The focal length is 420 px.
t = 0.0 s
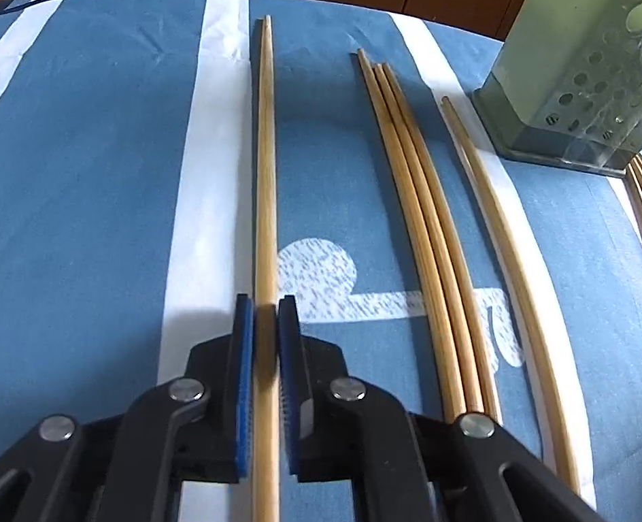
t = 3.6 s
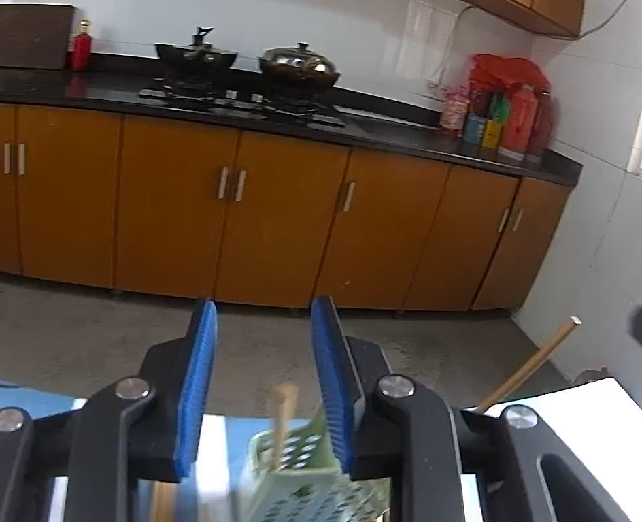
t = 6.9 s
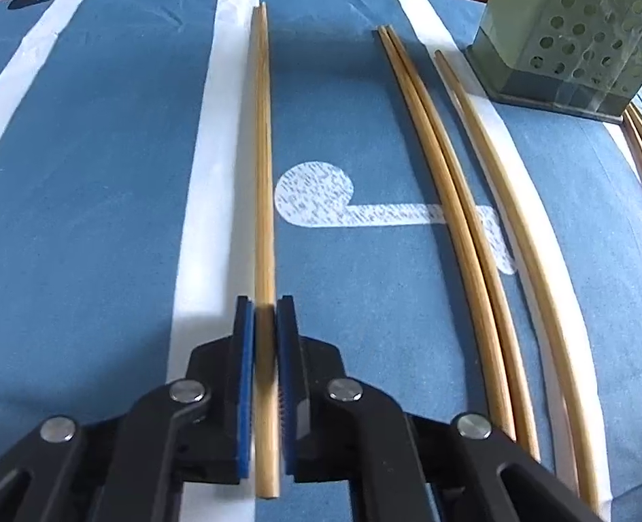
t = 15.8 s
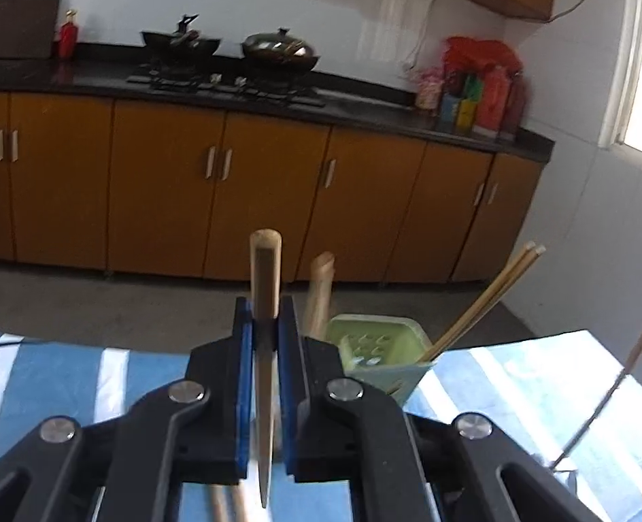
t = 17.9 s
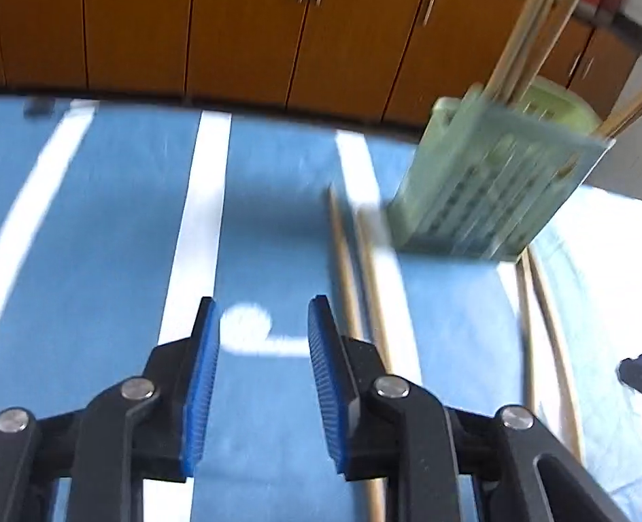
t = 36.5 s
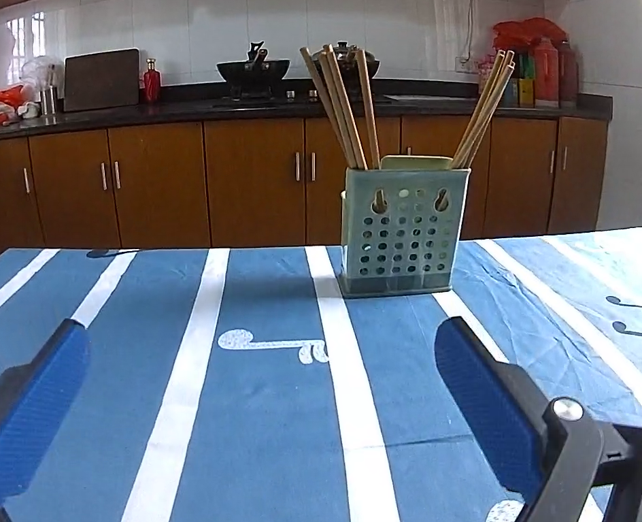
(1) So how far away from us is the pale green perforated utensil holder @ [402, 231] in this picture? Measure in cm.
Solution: 42.2
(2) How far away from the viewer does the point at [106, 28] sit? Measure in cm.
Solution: 163.6
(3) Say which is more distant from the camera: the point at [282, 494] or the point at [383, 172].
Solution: point at [383, 172]
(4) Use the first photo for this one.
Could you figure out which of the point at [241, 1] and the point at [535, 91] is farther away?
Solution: point at [241, 1]
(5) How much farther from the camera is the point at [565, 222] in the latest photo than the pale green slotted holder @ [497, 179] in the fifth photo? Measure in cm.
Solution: 151.3
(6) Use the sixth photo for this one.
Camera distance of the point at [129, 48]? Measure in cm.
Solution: 169.4
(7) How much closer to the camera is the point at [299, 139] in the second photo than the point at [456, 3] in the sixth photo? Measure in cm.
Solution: 54.4
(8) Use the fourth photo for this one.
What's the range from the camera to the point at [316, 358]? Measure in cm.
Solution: 8.8
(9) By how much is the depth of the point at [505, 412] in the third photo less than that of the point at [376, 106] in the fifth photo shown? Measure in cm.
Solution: 134.6
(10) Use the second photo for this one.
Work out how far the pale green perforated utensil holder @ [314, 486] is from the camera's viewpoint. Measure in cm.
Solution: 24.8
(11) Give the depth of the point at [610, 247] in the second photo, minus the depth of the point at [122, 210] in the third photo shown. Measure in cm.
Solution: 132.6
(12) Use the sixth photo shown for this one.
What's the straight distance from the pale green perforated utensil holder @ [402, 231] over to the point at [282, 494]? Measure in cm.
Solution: 28.2
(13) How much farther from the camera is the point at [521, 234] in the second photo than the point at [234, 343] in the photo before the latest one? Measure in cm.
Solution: 147.6
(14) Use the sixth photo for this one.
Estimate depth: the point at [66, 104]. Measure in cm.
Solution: 166.6
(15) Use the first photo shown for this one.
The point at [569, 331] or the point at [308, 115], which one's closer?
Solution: point at [569, 331]
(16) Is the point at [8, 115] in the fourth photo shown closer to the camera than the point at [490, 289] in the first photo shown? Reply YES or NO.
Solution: NO
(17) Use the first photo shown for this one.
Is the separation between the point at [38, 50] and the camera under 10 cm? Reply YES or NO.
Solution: NO
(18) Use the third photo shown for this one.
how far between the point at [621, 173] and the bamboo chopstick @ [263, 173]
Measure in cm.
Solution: 21.2
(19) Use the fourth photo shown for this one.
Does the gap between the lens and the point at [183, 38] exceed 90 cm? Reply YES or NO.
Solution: YES
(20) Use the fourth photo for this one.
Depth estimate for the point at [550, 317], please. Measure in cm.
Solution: 176.8
